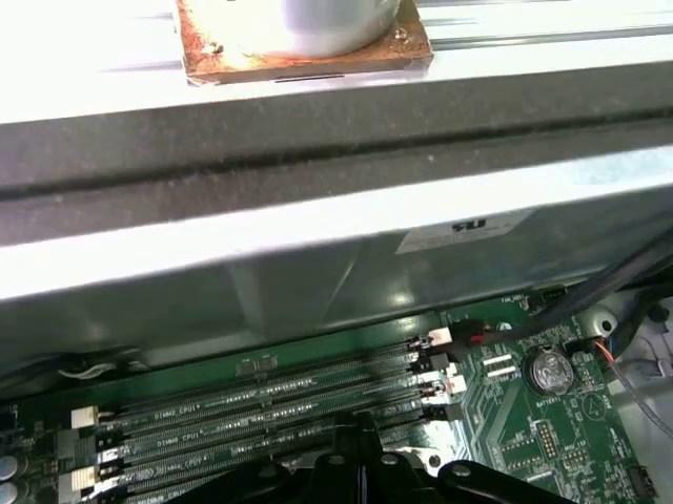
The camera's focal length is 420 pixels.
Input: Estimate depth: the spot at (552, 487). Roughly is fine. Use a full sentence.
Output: The camera's distance to the spot at (552, 487) comes out to 18 cm.
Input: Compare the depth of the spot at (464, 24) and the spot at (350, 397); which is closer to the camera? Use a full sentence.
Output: From the camera's viewpoint, the closer of the spot at (464, 24) and the spot at (350, 397) is the spot at (350, 397).
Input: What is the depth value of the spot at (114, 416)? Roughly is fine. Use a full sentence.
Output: Along the camera's viewing axis, the spot at (114, 416) is 16 cm out.
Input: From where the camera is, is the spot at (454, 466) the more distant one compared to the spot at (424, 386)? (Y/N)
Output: N
